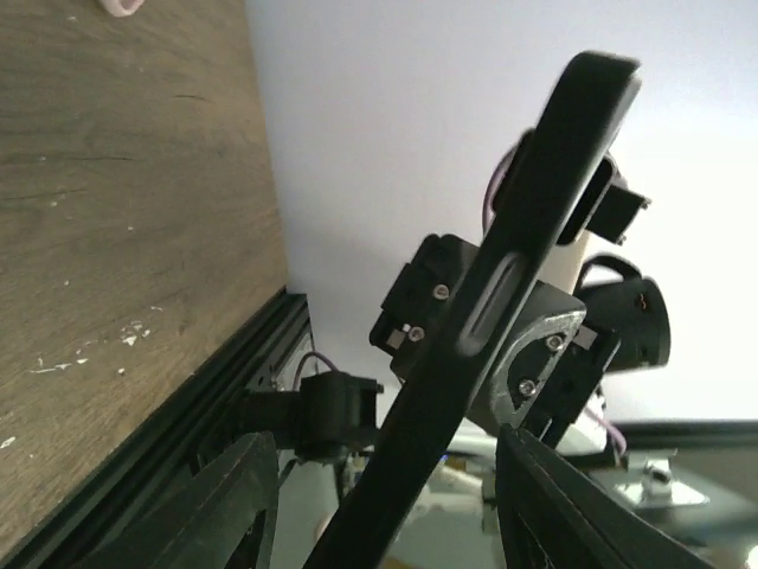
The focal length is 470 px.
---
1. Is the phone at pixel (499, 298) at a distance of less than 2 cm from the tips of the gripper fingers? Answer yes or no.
No
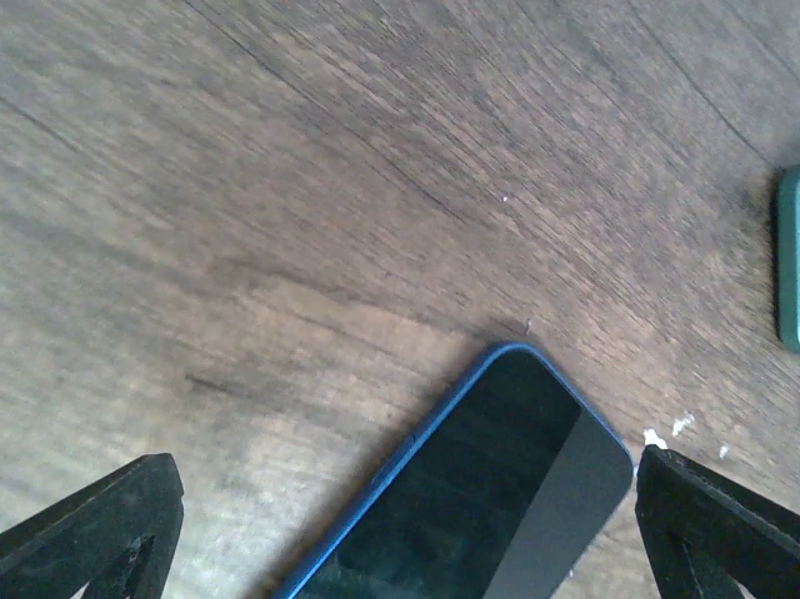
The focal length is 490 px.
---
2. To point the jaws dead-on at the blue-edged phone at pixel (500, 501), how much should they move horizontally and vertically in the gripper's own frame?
Right by 2.8 cm and down by 4.2 cm
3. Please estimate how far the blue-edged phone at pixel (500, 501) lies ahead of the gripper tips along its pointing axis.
About 3.5 cm
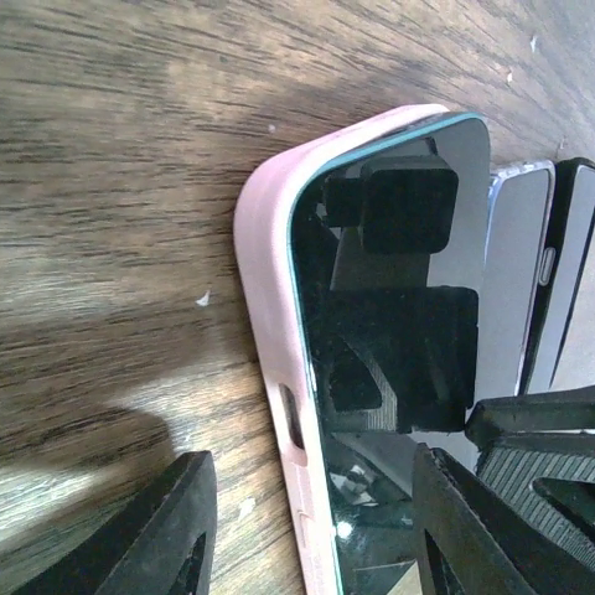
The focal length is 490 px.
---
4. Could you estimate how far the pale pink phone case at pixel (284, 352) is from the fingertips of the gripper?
About 2.5 cm
